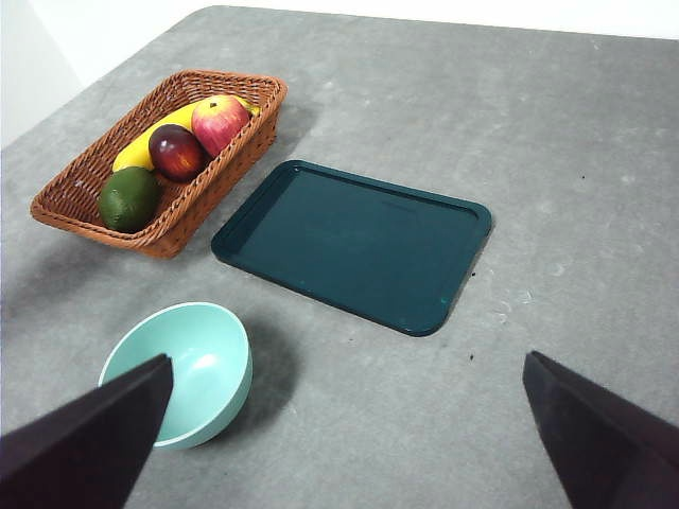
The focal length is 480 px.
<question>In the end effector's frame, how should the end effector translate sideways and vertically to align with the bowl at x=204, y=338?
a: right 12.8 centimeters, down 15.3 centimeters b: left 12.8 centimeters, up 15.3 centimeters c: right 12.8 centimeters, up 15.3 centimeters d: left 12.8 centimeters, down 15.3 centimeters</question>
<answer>d</answer>
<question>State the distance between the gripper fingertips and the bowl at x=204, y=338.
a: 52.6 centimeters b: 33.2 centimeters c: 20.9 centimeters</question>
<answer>b</answer>
